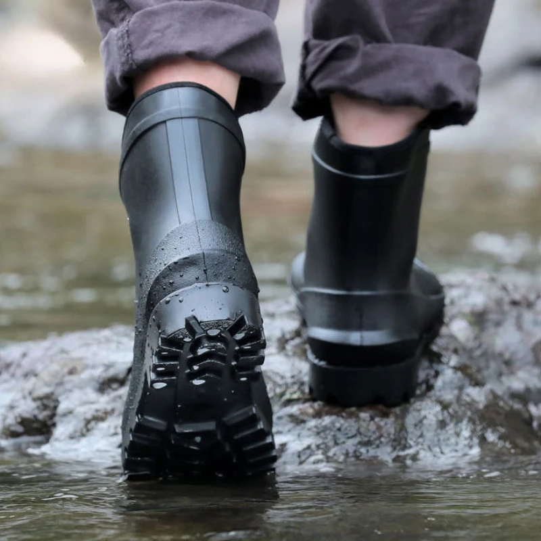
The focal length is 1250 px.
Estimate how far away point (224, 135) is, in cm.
105.0
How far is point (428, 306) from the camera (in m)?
1.289
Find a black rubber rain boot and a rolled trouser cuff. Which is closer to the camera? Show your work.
Black rubber rain boot: at (191, 295), depth: about 97.2 cm
Rolled trouser cuff: at (388, 78), depth: about 110.5 cm
Comparison: 97.2 < 110.5
Answer: black rubber rain boot
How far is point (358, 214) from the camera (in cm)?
116.8
